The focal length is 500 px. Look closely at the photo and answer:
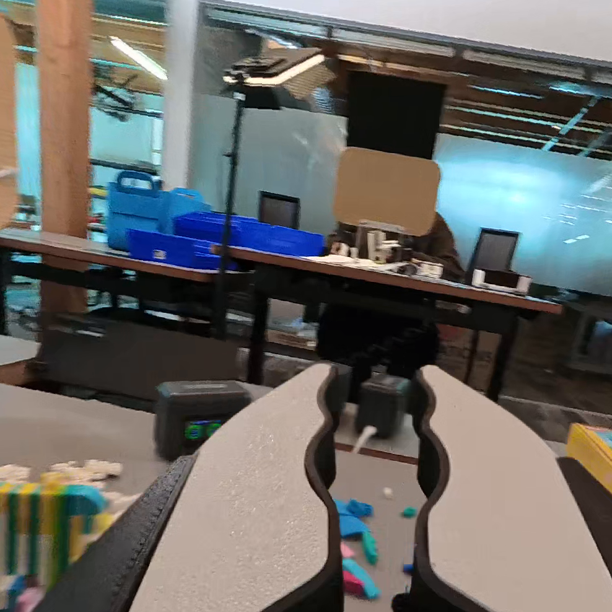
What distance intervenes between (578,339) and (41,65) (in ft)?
12.28

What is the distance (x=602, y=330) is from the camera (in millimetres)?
3661

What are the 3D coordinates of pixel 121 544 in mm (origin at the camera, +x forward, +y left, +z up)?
(76, 28, -37)

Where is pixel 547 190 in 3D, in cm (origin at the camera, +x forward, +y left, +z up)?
(364.8, -178.5, 81.2)

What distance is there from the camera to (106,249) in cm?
228.0

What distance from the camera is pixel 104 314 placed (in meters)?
2.54

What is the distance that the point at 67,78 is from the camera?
115.19 inches

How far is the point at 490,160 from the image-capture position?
12.250 ft

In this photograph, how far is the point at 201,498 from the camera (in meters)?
0.08

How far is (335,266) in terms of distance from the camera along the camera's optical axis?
1.75 m

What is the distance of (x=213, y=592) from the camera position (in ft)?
0.21

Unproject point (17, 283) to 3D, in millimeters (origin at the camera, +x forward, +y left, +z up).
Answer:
(4791, 2402, 104)

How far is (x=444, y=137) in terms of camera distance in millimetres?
3817

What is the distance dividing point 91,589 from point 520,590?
60 mm
